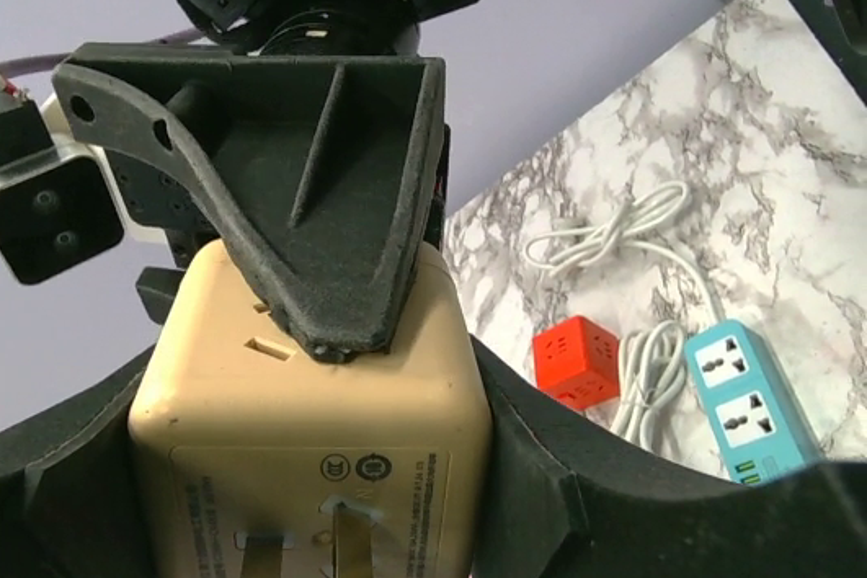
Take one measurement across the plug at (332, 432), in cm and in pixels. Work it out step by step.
True size ≈ 5.3 cm
Edges: (131, 432), (490, 432)
Size in pixels = 490 − 131 = 359 px
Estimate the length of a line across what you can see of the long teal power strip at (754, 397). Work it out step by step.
True size ≈ 5.9 cm
Edges: (709, 417), (787, 384)
Size in pixels = √((787 − 709)² + (417 − 384)²) = 85 px
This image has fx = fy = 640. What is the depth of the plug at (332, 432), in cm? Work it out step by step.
Depth = focal length × true size ÷ size in pixels = 640 × 5.3 ÷ 359 = 9.4 cm
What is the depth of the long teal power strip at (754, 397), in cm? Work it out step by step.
Depth = focal length × true size ÷ size in pixels = 640 × 5.9 ÷ 85 = 44.4 cm
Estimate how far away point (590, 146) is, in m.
0.773
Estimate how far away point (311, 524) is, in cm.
10.1
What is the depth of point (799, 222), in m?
0.516
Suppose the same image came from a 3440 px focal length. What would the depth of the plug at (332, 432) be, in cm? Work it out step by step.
Depth = focal length × true size ÷ size in pixels = 3440 × 5.3 ÷ 359 = 50.8 cm
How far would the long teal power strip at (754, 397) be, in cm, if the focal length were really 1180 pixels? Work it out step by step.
Depth = focal length × true size ÷ size in pixels = 1180 × 5.9 ÷ 85 = 81.9 cm
